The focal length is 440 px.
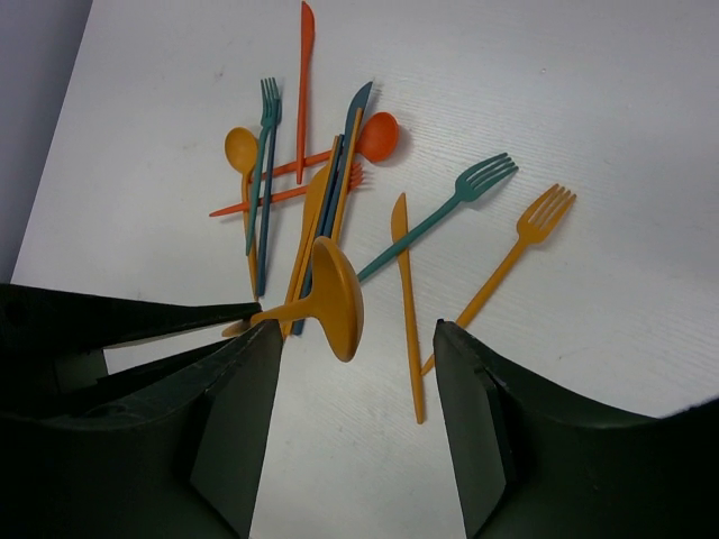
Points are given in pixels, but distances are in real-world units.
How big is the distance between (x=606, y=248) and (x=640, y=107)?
99 mm

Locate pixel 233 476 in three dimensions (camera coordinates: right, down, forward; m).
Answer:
(-0.027, 0.046, 0.097)

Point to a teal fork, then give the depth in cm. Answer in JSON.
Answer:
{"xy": [449, 208], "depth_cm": 35.0}

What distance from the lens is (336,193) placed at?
0.396 m

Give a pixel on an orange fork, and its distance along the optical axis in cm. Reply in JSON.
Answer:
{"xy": [512, 253], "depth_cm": 32.6}

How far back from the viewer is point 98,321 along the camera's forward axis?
16.2 centimetres

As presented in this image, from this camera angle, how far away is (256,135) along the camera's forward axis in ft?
1.491

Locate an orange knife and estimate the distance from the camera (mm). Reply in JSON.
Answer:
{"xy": [407, 303], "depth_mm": 365}

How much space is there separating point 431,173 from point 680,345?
21.1 cm

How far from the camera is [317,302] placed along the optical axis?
16.6cm

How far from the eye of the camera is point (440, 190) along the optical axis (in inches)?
14.20

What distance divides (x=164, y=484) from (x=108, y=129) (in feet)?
2.045

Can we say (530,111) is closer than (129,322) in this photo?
No

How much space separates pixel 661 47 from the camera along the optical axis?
0.973 ft

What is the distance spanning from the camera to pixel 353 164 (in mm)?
391

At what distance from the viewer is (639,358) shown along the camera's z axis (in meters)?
0.291

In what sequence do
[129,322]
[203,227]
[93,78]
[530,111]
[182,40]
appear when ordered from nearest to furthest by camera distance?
[129,322]
[530,111]
[203,227]
[182,40]
[93,78]

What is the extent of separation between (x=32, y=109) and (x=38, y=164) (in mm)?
79

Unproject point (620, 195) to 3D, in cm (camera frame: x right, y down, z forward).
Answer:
(18.3, -4.9, 30.2)

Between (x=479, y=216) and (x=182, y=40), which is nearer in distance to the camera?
(x=479, y=216)
